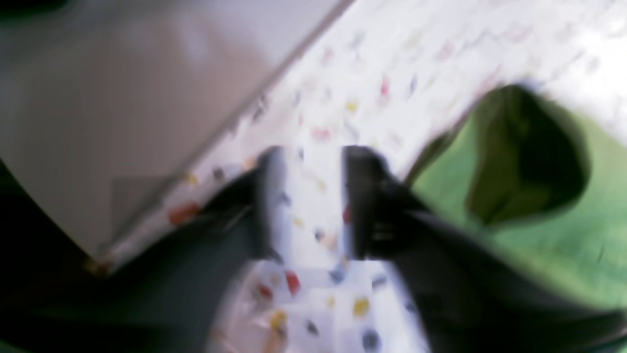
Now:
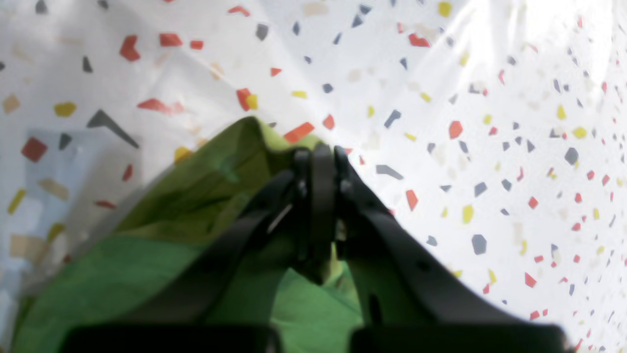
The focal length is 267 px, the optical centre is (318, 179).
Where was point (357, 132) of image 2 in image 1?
[621, 38]
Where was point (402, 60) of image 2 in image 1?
out of view
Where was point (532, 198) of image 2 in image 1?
out of view
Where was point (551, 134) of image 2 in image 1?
out of view
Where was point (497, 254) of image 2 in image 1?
out of view
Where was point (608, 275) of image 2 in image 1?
out of view
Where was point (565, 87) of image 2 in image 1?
out of view
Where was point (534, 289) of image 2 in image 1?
out of view
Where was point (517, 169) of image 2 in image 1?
out of view
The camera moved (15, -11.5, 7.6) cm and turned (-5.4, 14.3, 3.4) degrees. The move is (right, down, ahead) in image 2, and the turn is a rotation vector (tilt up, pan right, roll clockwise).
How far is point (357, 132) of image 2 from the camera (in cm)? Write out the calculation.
Same point in image 1: (621, 38)
Lens distortion: too large to triangulate
Depth ≈ 16.6 cm
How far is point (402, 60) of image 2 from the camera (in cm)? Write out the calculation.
Same point in image 1: out of view, so can't triangulate
Depth ≈ 17.5 cm
